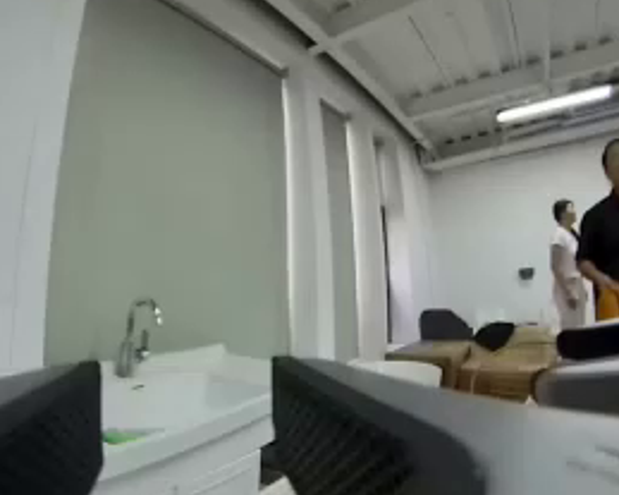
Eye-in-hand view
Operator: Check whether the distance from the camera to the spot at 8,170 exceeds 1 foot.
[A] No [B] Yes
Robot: [B] Yes
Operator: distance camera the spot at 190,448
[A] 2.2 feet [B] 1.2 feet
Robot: [A] 2.2 feet
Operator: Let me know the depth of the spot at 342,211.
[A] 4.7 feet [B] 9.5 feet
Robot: [B] 9.5 feet
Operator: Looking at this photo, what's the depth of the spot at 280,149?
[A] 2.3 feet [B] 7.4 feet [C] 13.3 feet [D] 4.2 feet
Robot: [B] 7.4 feet
